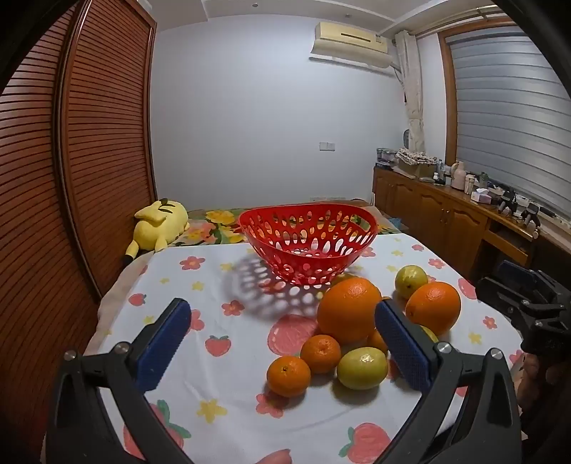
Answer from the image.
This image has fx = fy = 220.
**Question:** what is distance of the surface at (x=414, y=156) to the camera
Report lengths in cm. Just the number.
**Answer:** 157.7

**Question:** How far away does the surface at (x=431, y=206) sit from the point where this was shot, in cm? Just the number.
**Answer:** 145.1

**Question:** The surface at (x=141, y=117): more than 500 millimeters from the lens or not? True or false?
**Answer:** true

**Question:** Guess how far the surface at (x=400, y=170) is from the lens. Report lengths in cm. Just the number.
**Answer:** 183.1

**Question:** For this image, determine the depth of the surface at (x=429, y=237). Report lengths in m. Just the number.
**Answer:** 1.503

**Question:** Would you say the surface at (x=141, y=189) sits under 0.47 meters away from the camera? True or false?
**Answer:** false

